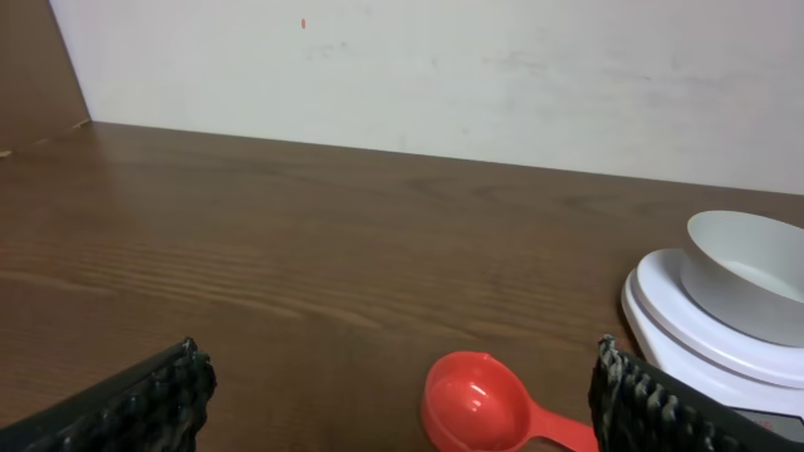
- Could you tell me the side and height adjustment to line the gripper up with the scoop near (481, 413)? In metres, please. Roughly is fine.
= right by 0.05, down by 0.14
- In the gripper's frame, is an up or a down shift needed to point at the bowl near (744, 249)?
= down
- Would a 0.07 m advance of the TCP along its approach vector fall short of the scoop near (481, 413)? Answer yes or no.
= Yes.
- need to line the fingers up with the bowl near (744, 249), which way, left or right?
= right
